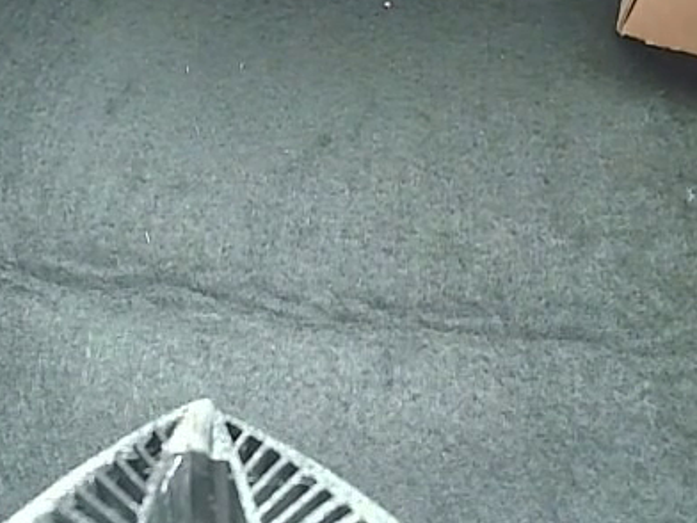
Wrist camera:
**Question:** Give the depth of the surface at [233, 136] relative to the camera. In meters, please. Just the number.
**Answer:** 0.255

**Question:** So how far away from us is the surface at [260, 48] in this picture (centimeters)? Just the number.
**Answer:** 27.9

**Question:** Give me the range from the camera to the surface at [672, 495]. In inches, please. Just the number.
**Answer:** 8.1

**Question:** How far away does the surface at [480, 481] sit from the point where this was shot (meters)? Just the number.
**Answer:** 0.196

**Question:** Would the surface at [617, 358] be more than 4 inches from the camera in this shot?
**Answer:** Yes.

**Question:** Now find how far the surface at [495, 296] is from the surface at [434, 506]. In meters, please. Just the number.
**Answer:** 0.067

